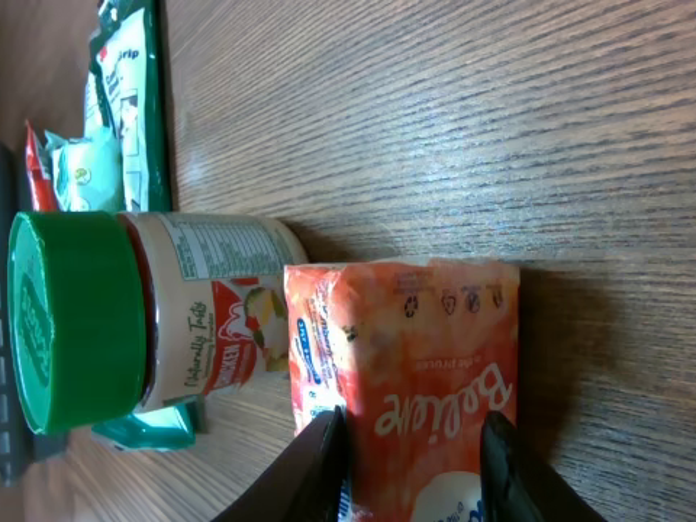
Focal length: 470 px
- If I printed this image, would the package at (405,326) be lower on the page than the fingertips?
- no
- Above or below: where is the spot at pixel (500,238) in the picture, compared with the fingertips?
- above
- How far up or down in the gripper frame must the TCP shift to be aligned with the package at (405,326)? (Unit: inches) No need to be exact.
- 1in up
